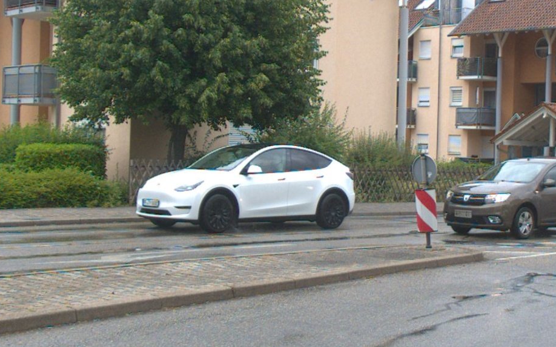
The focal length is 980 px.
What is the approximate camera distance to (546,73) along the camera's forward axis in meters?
55.5

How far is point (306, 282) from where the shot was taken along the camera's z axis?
10891 mm

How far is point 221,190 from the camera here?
17965 mm

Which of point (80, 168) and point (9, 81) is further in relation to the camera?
point (9, 81)

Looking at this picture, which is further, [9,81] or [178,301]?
[9,81]

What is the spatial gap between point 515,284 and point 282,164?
838 centimetres

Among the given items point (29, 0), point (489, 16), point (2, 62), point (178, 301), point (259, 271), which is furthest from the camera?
point (489, 16)

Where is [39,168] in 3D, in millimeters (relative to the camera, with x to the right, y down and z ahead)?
(-5641, -125, 23419)

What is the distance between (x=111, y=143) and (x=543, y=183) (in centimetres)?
1449

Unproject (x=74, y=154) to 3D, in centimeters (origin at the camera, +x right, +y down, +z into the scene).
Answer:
(-483, -43, 2343)

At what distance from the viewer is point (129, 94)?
23.2 metres

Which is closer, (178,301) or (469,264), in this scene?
(178,301)

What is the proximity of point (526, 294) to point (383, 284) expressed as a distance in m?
1.60

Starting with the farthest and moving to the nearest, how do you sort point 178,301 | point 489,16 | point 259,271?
point 489,16 > point 259,271 > point 178,301

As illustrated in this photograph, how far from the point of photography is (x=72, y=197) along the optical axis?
21689 mm

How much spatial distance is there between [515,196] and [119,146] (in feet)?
45.8

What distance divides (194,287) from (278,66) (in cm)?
1422

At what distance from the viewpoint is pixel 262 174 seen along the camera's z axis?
1874 centimetres

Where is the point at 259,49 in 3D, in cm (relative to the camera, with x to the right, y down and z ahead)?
(-43, -278, 2303)

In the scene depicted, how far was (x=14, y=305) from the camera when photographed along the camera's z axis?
8450 mm

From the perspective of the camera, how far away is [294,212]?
1914cm

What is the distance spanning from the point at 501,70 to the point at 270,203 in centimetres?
3957

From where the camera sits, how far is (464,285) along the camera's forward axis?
1122 cm
